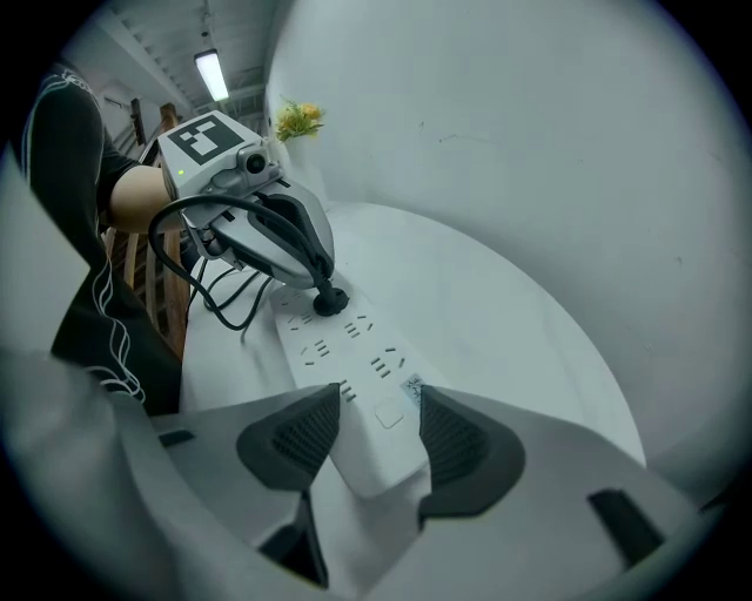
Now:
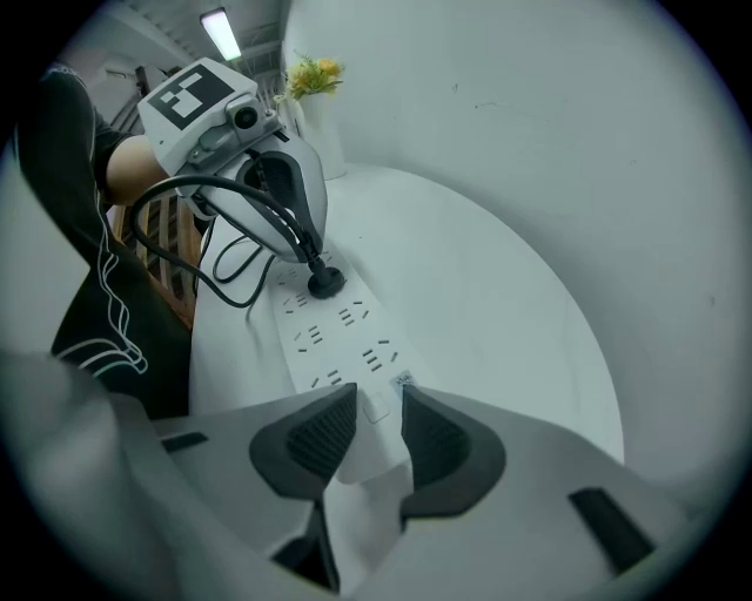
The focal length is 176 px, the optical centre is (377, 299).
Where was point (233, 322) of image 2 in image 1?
[227, 344]
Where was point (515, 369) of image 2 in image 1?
[507, 359]
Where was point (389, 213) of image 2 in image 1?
[373, 240]
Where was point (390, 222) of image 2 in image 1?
[375, 248]
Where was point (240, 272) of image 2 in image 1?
[232, 300]
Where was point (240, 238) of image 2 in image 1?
[229, 271]
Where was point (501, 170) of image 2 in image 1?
[468, 194]
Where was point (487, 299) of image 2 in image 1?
[470, 304]
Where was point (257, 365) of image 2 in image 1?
[255, 384]
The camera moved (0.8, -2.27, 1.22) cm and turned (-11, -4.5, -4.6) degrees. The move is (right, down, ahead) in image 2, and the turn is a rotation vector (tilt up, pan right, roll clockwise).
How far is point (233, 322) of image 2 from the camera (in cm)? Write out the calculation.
Same point in image 1: (227, 344)
Lens distortion: too large to triangulate
Depth: about 18.5 cm
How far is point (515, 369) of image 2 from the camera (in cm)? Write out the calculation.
Same point in image 1: (507, 359)
Lens distortion: too large to triangulate
Depth: about 13.2 cm
